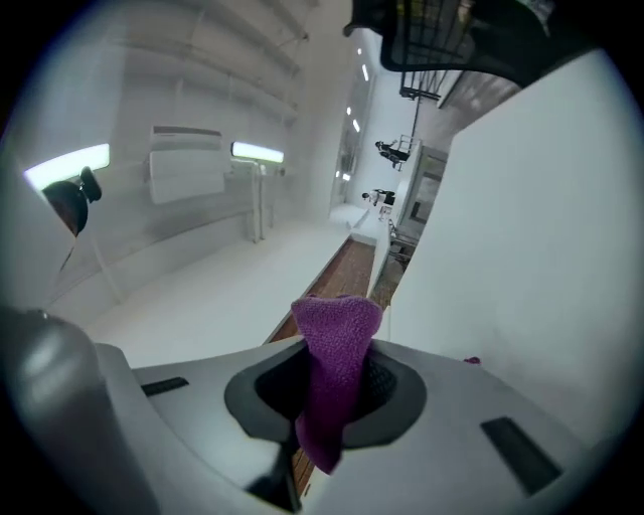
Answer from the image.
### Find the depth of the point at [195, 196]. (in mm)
Maybe 1660 millimeters.

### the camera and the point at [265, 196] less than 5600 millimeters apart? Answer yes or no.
Yes.

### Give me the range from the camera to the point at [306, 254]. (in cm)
Approximately 246.7 centimeters.

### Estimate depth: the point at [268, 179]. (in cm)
It's 276.7 centimeters away.

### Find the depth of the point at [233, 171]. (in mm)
Depth: 1757 millimeters.

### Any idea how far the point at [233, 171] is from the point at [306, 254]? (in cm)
Best guess: 167.1 centimeters.

